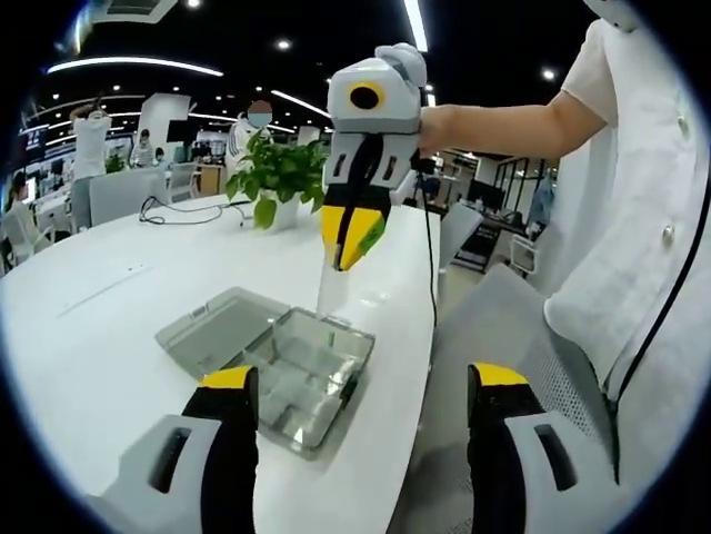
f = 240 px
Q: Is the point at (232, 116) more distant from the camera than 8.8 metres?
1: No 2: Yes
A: 1: No
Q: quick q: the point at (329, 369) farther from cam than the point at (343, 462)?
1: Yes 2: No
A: 1: Yes
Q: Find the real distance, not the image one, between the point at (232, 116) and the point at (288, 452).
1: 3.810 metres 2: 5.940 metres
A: 2: 5.940 metres
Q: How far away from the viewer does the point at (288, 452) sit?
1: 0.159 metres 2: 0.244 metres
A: 1: 0.159 metres
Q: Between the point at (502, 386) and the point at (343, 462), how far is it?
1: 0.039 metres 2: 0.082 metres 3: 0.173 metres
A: 3: 0.173 metres
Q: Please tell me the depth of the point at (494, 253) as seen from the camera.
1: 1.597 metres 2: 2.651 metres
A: 2: 2.651 metres
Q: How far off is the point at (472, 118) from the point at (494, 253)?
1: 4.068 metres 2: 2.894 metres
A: 2: 2.894 metres
